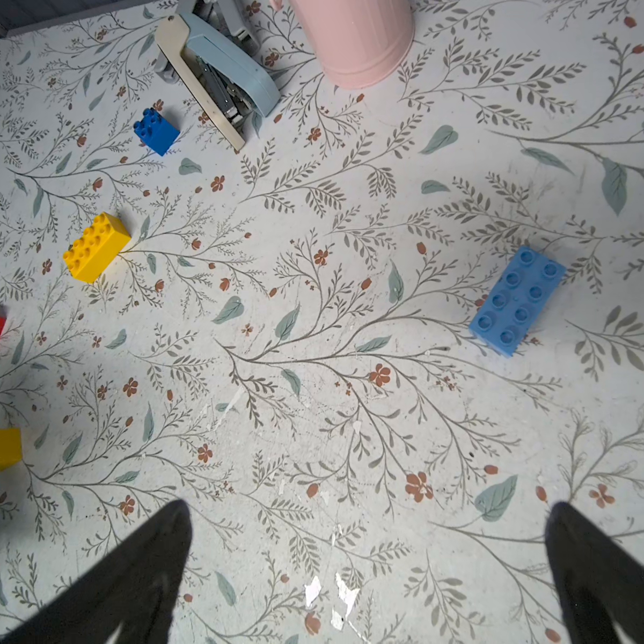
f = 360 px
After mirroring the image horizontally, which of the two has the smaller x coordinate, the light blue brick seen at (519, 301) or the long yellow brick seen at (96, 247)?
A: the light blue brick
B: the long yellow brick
A
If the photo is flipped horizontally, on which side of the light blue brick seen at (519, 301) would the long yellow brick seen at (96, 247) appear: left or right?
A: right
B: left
A
